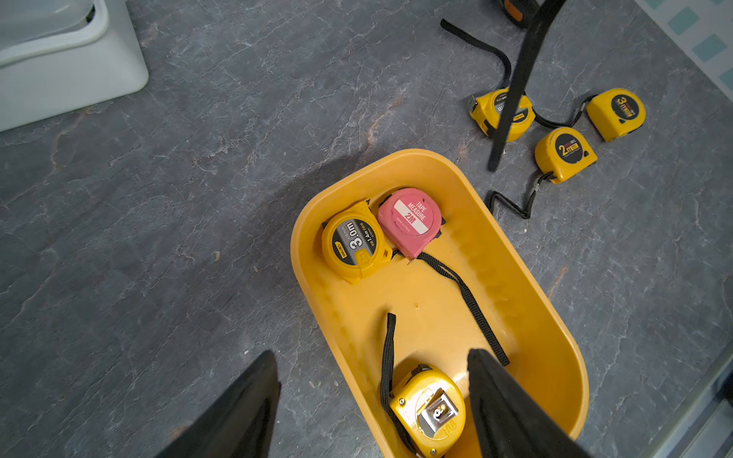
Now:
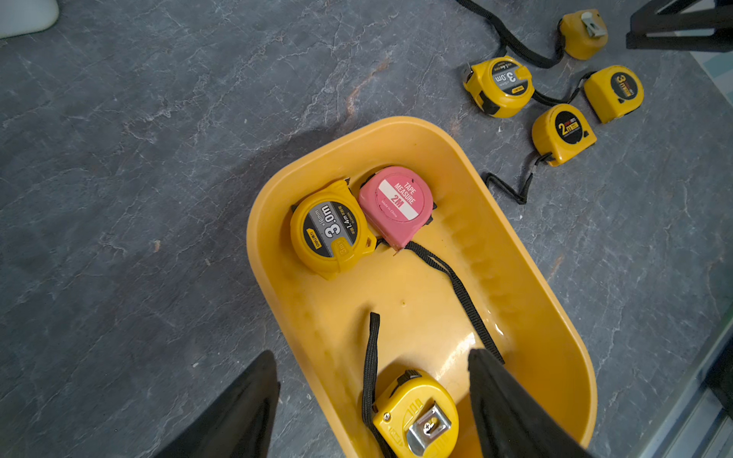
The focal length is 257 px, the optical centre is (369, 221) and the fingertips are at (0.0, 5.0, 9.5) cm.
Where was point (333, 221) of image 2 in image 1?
[356, 235]
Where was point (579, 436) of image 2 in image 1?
[571, 425]
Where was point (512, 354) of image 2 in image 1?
[516, 355]
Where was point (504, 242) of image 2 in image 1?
[503, 254]
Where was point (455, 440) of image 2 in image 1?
[462, 425]
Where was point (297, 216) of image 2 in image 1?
[327, 232]
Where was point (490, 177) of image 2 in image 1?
[495, 195]
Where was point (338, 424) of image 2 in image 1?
[364, 404]
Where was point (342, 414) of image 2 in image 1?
[366, 397]
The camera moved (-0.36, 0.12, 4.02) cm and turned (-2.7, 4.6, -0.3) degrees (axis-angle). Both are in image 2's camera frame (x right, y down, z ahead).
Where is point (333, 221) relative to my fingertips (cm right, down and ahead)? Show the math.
Same point in image 1: (356, 235)
Lens distortion: small
Without the rotation = (356, 235) rotated by (2.7, -4.6, 0.3) degrees = (335, 223)
Parallax in x = 335 - 333 = 2 px, too small to triangulate
Depth ≈ 19.4 cm
Right of the camera = (x - centre x) × depth / focal length = (333 - 369) × 19.4 / 257 = -2.7 cm
Down from the camera = (y - centre y) × depth / focal length = (221 - 221) × 19.4 / 257 = 0.0 cm
From the fingertips = (right, down, depth) - fingertips = (-2.7, 0.0, 19.4) - (0.0, 5.0, 9.5) = (-2.7, -5.0, 9.9) cm
Is that point where the fingertips would close? no
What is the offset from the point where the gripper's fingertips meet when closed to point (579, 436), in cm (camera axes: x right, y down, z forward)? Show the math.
Same point in image 1: (571, 425)
Lens distortion: small
Without the rotation = (571, 425) rotated by (2.7, -4.6, 0.3) degrees = (533, 396)
Parallax in x = 533 - 579 = -46 px
Pixels from centre = 533 - 369 = 164 px
Depth = (focal length × move right - pixels from centre × move ahead) / parallax = (257 × (-0.36) - 164 × 4.02) / (-46) = (-92.52 - 659.28) / (-46) = -751.8 / (-46) = 16.3 cm
Right of the camera ≈ 13.4 cm
Down from the camera ≈ 12.8 cm
From the fingertips = (right, down, depth) - fingertips = (13.4, 12.8, 16.3) - (0.0, 5.0, 9.5) = (13.4, 7.8, 6.8) cm
Is that point where the fingertips would close? no
